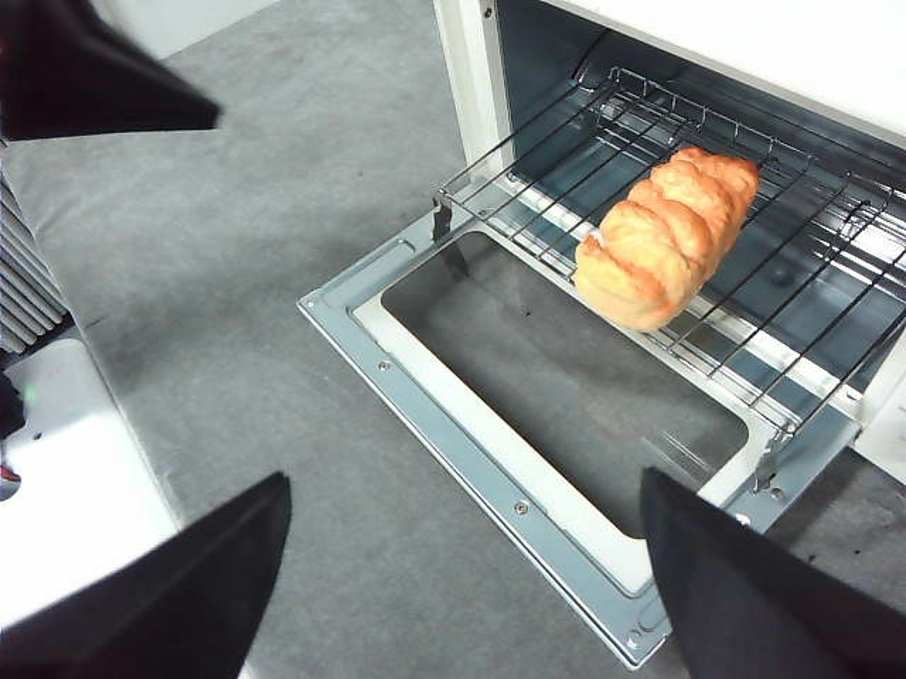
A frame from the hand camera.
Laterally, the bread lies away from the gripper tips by 9 centimetres to the right.
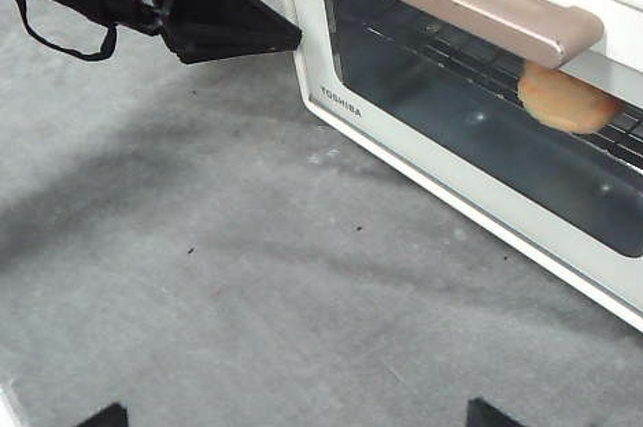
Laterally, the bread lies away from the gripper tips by 13 centimetres to the right.
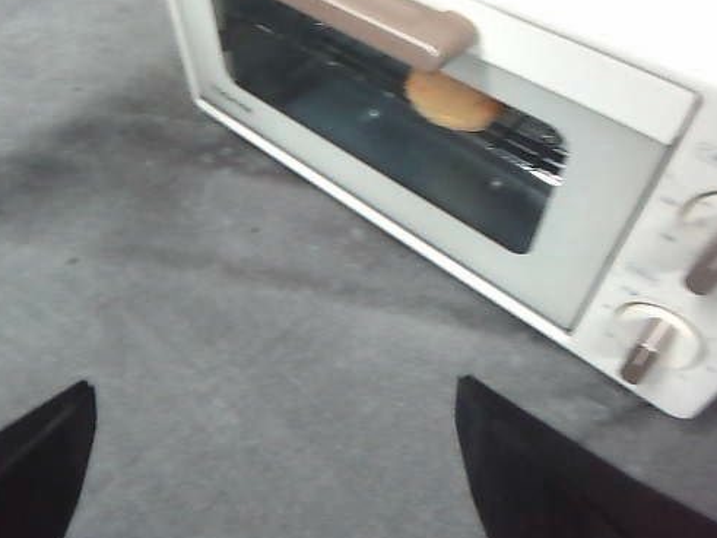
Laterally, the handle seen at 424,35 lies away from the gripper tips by 6 centimetres to the right.
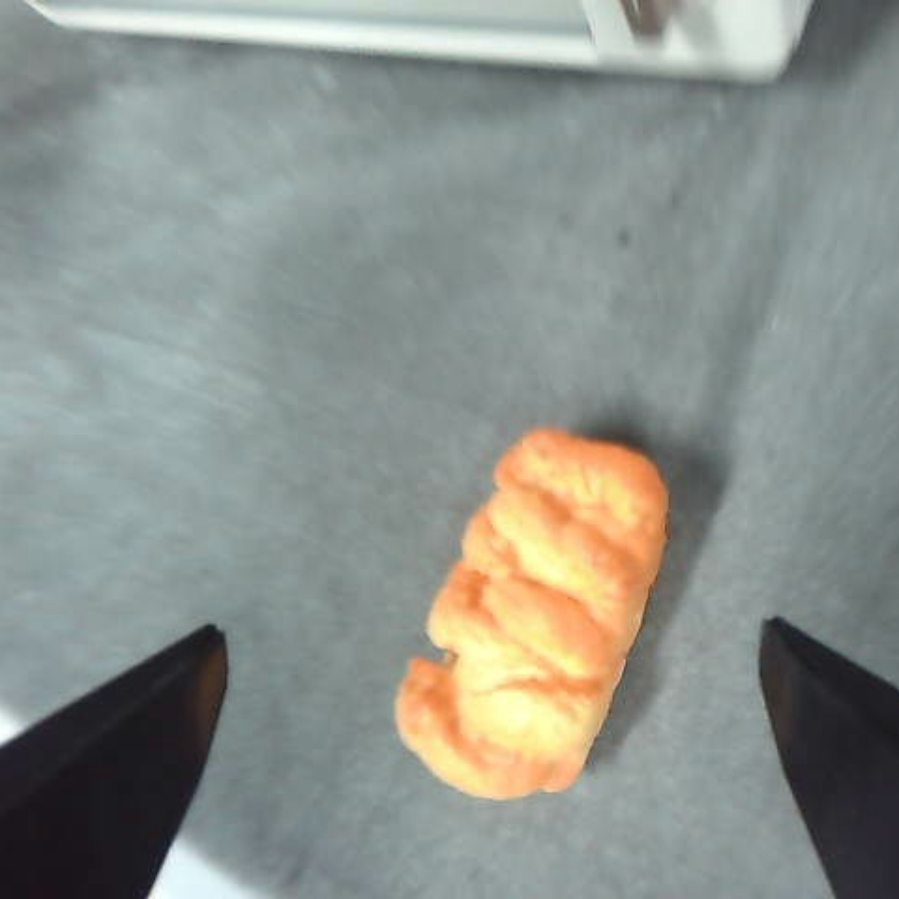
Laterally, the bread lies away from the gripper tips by 1 centimetre to the right.
